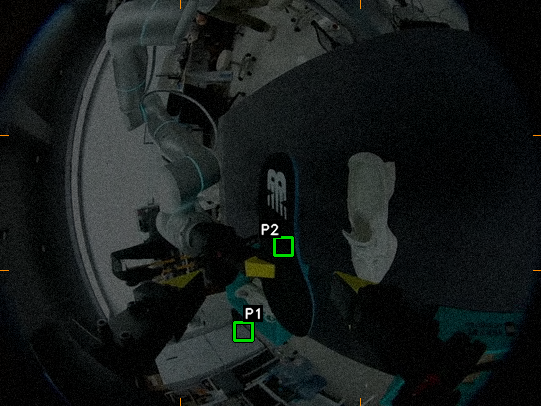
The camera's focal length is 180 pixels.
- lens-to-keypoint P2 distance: 208 millimetres
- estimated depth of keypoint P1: 2681 millimetres
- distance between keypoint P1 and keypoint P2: 3375 millimetres
